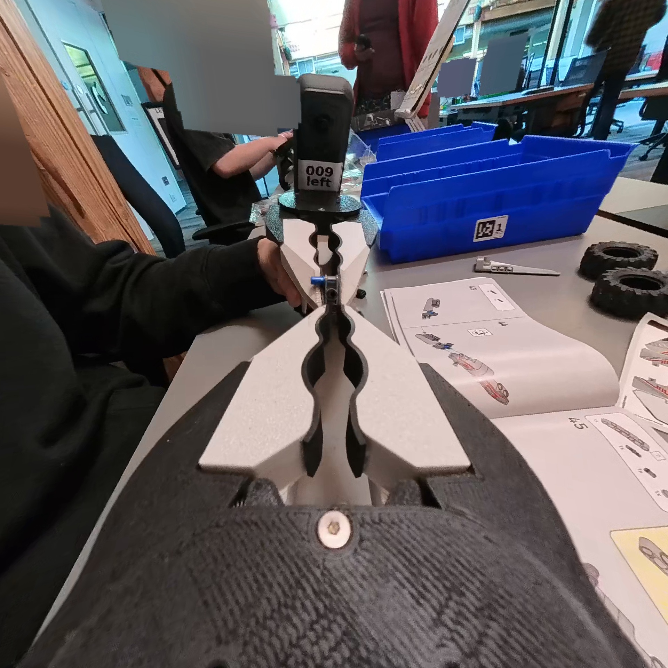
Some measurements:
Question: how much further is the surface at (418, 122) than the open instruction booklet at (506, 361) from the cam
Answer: The difference in camera distance, the surface at (418, 122) minus the open instruction booklet at (506, 361), is 34.7 in.

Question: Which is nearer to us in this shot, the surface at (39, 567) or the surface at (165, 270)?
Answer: In the depth comparison of the surface at (39, 567) and the surface at (165, 270), the closer one is the surface at (39, 567).

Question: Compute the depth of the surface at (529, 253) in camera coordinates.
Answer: In this image, the depth of the surface at (529, 253) is roughly 14.4 in.

